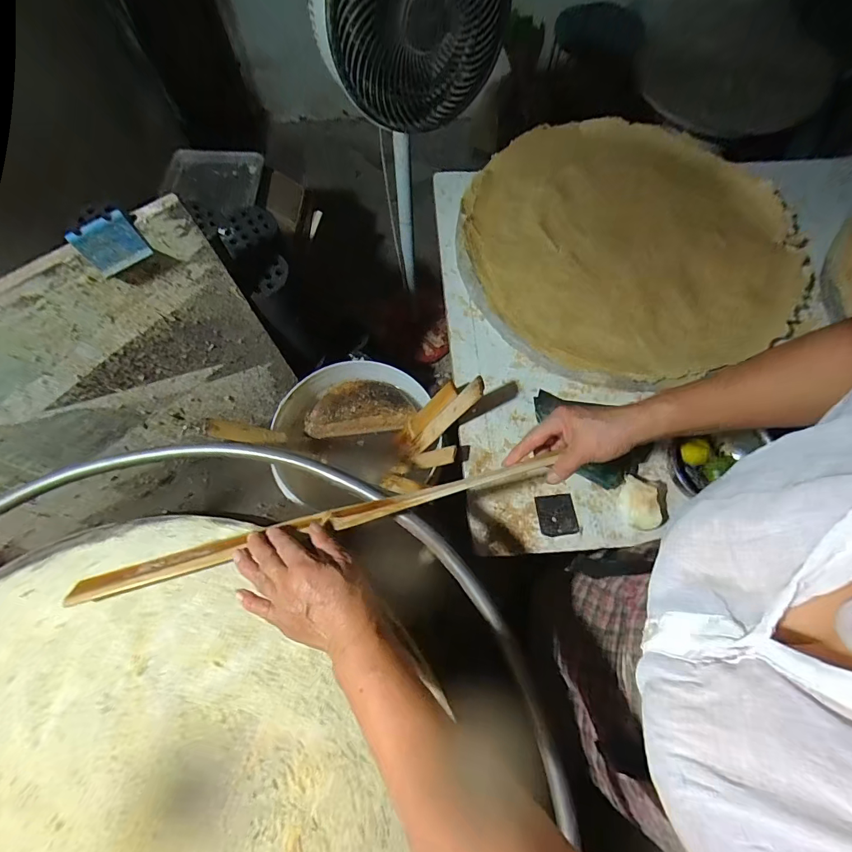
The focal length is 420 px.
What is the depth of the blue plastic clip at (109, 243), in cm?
51.0
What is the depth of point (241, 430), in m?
0.645
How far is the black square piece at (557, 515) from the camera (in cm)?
65.4
